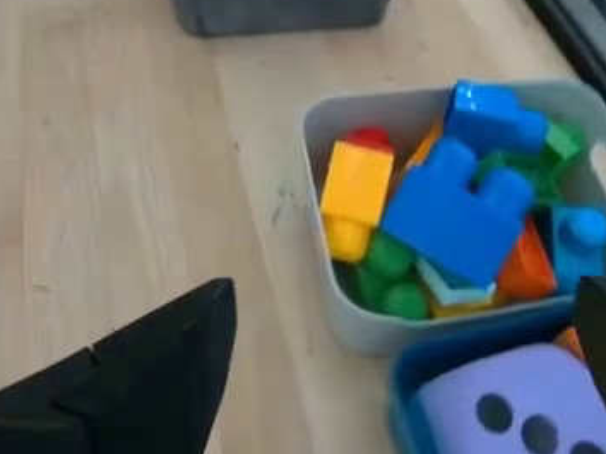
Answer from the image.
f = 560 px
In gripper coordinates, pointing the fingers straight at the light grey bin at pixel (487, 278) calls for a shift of 5.6 cm right and 7.4 cm down.
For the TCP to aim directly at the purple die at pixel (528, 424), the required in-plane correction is 6.5 cm right and 11.5 cm down.
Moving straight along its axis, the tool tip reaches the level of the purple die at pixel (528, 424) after 9.2 cm.
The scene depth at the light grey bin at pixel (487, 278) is 27.2 cm.
